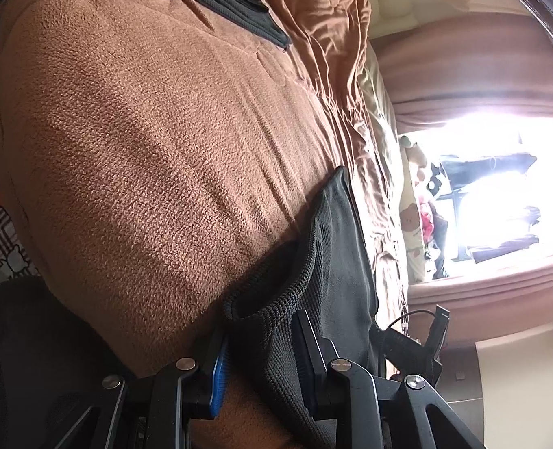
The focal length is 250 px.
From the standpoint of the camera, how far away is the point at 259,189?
15.4cm

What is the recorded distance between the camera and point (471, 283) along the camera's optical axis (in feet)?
4.672

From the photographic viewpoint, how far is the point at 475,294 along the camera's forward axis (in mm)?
1423

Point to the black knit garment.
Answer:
[343, 254]

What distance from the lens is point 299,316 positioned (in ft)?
0.354

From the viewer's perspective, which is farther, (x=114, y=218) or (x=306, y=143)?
(x=306, y=143)

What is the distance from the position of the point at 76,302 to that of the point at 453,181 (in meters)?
2.201

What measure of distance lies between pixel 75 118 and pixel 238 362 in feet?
0.388

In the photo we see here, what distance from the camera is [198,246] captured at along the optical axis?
3.89 inches

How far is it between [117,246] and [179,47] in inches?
4.56

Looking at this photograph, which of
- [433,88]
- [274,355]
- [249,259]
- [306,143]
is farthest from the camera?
[433,88]

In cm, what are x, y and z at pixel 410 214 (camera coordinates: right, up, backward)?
(93.1, 9.2, -157.4)

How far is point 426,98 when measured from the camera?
1.245 m

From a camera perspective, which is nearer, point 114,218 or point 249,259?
point 114,218

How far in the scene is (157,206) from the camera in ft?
0.279

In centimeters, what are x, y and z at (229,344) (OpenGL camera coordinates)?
(-2.0, -5.0, -9.6)

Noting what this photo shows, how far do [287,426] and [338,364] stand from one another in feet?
0.245

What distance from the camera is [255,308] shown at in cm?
11.4
